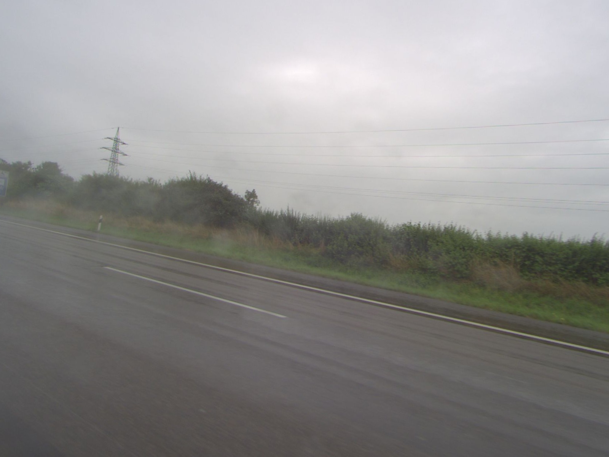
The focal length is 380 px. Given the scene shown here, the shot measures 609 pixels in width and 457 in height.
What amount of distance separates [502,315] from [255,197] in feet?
61.6

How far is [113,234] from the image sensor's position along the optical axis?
24414mm

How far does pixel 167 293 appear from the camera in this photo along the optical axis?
7507mm

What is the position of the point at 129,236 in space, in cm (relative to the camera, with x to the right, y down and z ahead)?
(-1053, 47, 2344)

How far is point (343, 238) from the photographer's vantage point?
64.7 feet

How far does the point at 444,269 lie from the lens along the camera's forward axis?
15965mm

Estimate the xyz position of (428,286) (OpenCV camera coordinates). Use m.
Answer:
(5.16, 2.30, 15.26)

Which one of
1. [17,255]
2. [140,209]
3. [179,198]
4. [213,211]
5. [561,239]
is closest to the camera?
[561,239]

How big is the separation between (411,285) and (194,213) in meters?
17.4

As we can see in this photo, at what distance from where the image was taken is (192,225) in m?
27.6

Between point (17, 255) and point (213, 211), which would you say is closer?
point (213, 211)

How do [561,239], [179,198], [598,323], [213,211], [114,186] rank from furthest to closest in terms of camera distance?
1. [114,186]
2. [179,198]
3. [213,211]
4. [561,239]
5. [598,323]

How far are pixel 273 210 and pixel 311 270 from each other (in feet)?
30.1

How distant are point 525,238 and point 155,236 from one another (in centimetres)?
2194

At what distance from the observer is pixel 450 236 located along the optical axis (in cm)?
1743

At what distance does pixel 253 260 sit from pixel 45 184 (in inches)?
1381

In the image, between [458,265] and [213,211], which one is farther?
[213,211]

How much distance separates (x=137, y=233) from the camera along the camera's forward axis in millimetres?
27031

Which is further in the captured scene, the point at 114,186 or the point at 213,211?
the point at 114,186

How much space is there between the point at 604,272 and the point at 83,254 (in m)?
18.6

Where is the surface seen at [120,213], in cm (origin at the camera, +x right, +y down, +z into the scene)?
(-1519, -115, 3237)

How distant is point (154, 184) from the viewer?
1316 inches

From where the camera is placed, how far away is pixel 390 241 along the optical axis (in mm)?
18292
